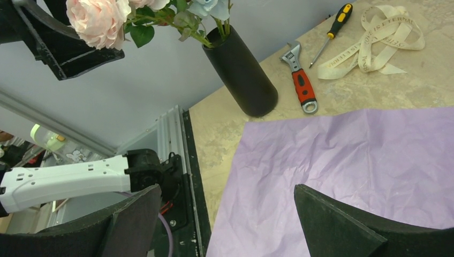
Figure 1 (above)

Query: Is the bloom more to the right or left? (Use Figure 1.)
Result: left
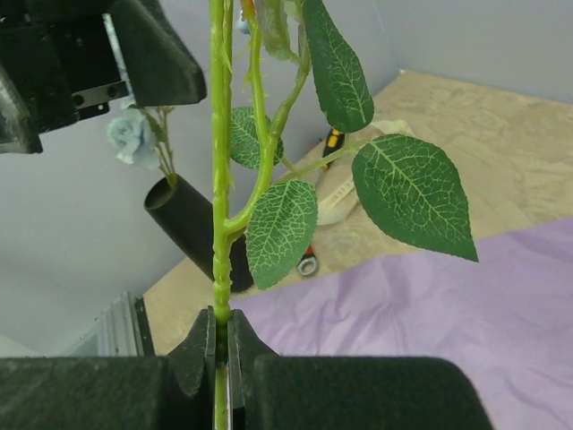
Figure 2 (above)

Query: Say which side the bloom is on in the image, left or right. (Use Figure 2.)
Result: left
